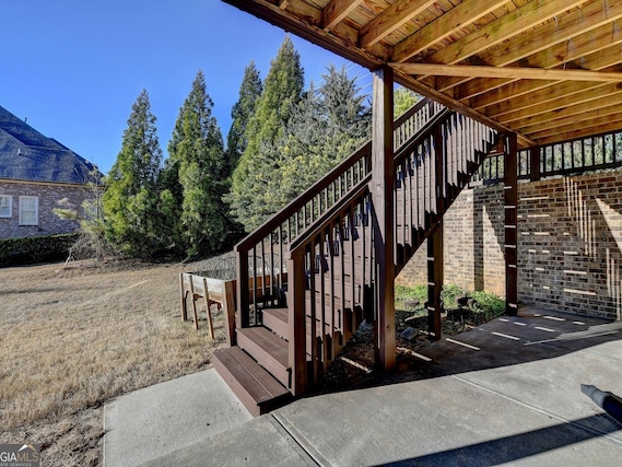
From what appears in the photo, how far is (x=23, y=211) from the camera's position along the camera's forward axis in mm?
14575

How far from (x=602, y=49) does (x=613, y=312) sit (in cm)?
336

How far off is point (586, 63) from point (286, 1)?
8.59ft

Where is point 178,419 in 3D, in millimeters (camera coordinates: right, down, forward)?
(-899, 1268, 2155)

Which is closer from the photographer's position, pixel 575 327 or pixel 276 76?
pixel 575 327

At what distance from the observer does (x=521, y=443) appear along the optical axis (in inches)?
65.6

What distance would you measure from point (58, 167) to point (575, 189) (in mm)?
20717

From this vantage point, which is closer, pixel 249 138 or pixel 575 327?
pixel 575 327

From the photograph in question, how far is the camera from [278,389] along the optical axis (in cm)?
222

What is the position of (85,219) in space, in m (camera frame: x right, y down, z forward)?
(-8.89, -0.57, 12.62)

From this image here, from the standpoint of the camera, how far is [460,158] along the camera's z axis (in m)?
3.77

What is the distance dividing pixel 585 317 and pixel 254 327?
14.4 feet

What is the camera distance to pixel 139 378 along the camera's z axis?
2832 millimetres

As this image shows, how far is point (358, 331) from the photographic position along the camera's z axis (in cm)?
393

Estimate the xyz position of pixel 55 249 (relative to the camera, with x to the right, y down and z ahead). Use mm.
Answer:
(-10916, 695, 13673)

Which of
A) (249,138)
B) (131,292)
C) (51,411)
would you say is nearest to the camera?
(51,411)

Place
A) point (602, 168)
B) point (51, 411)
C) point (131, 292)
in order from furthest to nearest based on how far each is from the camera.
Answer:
point (131, 292)
point (602, 168)
point (51, 411)

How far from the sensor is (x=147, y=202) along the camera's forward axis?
11569mm

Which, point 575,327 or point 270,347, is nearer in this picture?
point 270,347

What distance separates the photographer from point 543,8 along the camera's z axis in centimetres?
195

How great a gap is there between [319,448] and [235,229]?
12092 mm

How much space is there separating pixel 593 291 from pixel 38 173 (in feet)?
67.4

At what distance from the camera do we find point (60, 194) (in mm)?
15531
